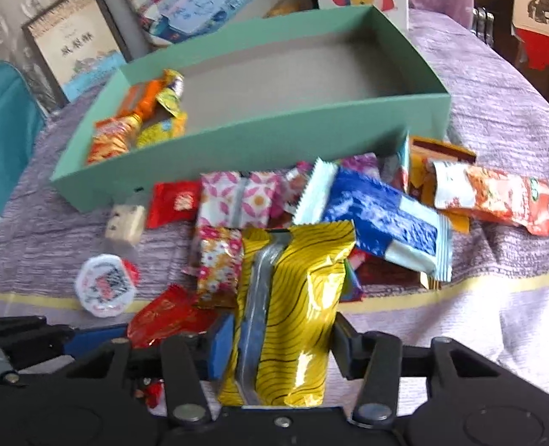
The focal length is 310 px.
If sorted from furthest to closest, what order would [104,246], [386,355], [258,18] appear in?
1. [258,18]
2. [104,246]
3. [386,355]

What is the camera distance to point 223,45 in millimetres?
377

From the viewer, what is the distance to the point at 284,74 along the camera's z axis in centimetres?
33.3

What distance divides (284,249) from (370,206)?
59mm

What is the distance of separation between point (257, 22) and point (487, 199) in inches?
13.41

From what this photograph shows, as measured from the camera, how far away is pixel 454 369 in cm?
6.3

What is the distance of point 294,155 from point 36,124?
0.624 meters

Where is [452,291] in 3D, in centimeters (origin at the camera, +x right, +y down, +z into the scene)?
(10.9, 4.0, 16.7)

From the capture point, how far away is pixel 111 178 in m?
0.251

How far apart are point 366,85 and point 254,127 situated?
0.152m

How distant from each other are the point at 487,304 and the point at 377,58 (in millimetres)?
292

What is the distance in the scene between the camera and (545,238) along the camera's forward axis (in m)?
0.163

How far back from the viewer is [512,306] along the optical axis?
0.152m

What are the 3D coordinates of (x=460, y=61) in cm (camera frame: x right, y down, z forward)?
(22.0, -19.9, 29.5)

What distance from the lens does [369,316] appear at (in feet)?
0.589

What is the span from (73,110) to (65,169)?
298mm

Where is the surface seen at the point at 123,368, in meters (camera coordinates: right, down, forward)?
(-0.039, 0.037, 0.068)

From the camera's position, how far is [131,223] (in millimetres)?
247

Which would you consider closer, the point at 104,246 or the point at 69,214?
the point at 104,246

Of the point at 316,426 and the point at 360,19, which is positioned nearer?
the point at 316,426

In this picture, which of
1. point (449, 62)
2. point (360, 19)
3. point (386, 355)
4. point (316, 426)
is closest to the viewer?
point (316, 426)

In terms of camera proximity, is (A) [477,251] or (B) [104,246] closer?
(A) [477,251]

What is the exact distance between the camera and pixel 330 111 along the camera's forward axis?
19.7 centimetres
